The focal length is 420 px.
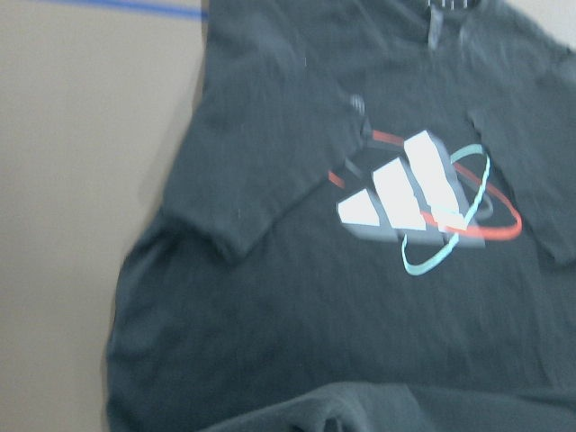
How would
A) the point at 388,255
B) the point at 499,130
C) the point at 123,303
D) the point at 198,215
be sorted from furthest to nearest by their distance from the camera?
1. the point at 499,130
2. the point at 388,255
3. the point at 198,215
4. the point at 123,303

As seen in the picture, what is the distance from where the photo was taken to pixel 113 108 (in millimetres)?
333

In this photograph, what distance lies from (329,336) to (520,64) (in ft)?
1.30

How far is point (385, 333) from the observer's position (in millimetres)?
372

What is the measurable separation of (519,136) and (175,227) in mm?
392

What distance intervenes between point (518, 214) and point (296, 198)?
10.08 inches

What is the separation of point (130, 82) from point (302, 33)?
0.17 m

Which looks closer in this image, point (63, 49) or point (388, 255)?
point (63, 49)

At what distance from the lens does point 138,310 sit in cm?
31.1

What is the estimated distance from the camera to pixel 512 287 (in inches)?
16.97

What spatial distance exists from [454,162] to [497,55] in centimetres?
15.5

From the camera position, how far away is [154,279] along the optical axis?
1.047 ft

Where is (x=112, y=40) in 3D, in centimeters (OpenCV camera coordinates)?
(-14.4, -14.5, 34.2)

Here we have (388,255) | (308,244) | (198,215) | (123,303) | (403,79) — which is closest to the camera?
(123,303)

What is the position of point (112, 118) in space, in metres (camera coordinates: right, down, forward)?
(-0.140, -0.079, 0.332)

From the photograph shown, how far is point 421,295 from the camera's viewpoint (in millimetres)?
394

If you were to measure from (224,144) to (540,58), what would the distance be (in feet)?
1.35

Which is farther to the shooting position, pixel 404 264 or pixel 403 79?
pixel 403 79

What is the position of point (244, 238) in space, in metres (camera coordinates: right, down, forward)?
(-0.037, 0.017, 0.348)

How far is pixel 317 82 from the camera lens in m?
0.40

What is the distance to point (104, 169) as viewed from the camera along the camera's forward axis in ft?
1.06

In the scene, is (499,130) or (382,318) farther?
(499,130)

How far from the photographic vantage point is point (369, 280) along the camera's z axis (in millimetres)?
379
